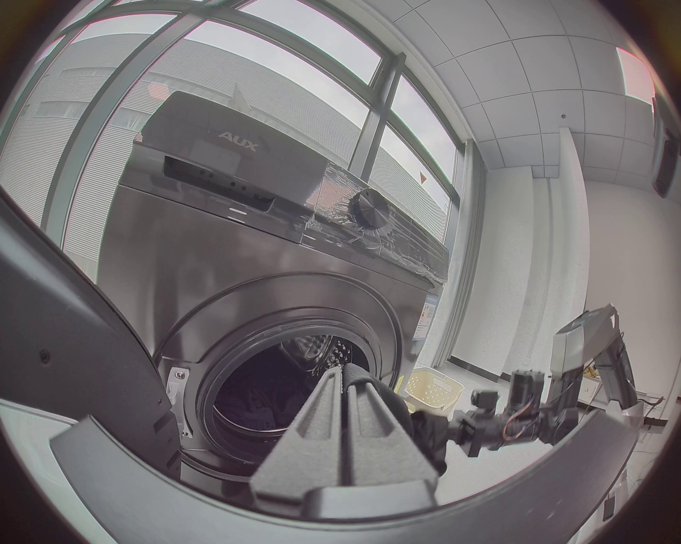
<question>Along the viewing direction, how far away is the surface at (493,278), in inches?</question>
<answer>Somewhere near 73.5 inches.</answer>
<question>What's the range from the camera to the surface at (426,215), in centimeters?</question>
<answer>Depth: 162.9 centimeters.</answer>
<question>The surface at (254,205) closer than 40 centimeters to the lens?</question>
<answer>Yes.</answer>
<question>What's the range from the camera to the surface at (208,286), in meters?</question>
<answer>Its depth is about 0.163 meters.</answer>
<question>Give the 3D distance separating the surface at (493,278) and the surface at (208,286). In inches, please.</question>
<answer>Estimated: 104.5 inches.</answer>
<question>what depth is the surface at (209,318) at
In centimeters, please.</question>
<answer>The depth is 17.0 centimeters.</answer>
